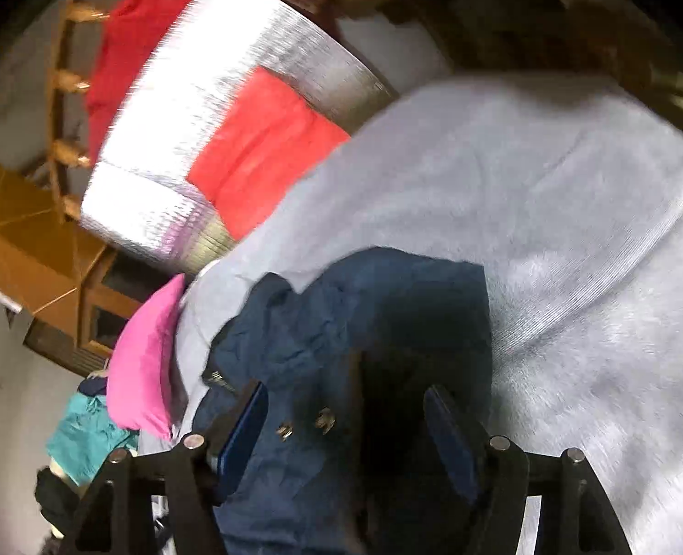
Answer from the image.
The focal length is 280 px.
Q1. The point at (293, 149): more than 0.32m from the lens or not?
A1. yep

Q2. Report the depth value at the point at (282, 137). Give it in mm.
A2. approximately 593mm

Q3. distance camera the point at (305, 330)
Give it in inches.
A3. approximately 9.5in

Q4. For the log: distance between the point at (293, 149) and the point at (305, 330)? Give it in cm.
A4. approximately 49.5cm

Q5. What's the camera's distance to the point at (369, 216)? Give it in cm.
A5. approximately 33.0cm

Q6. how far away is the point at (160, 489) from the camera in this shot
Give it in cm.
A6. approximately 5.2cm

